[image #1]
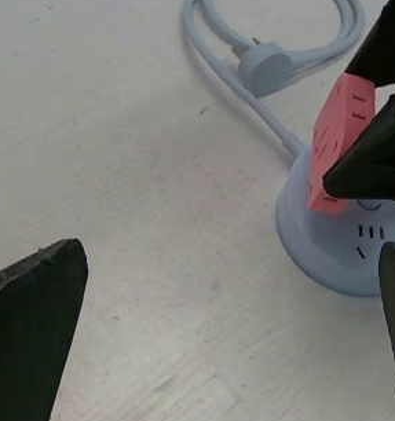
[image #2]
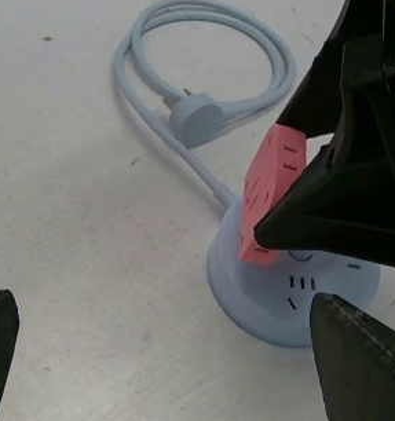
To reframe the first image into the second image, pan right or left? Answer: Right.
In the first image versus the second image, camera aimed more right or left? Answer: Left.
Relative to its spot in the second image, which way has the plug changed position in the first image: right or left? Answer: Right.
